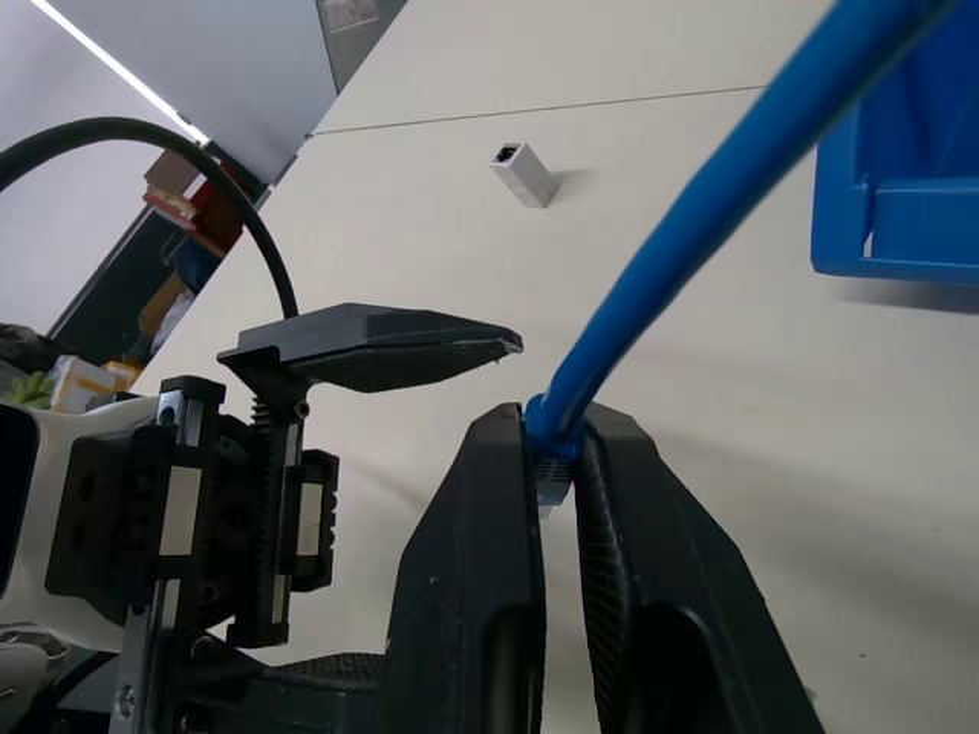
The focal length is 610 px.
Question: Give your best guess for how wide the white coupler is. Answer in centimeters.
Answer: Roughly 2.2 centimeters.

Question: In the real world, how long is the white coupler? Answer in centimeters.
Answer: Roughly 3.9 centimeters.

